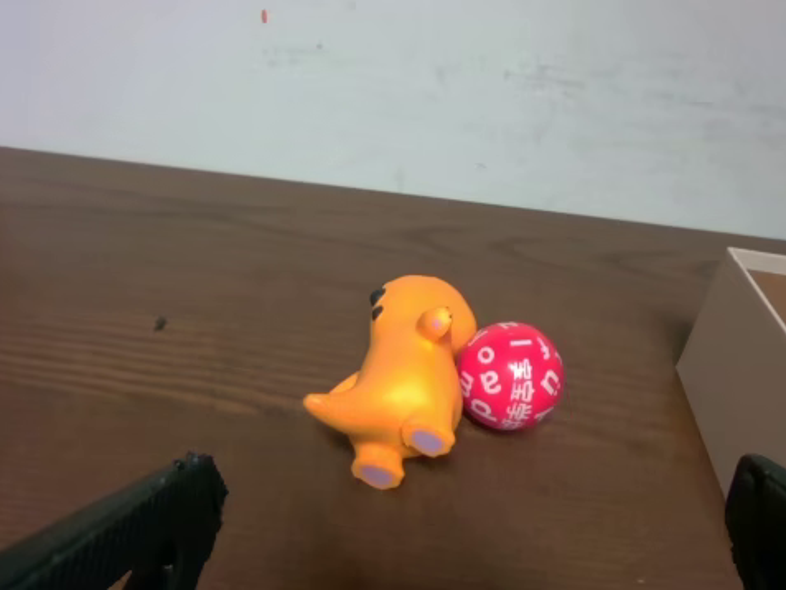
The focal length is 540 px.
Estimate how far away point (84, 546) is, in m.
0.07
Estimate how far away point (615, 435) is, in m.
0.34
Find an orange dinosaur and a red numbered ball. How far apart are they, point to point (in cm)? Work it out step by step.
Orange dinosaur: pixel (399, 378), depth ≈ 26.1 cm
Red numbered ball: pixel (508, 376), depth ≈ 29.1 cm
Offset across the image ≈ 5.5 cm
Depth offset = 29.1 - 26.1 = 3.0 cm
Straight-line distance = √(offset across the image² + depth offset²) = √(5.5² + 3.0²) = 6.3 cm
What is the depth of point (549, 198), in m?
0.61
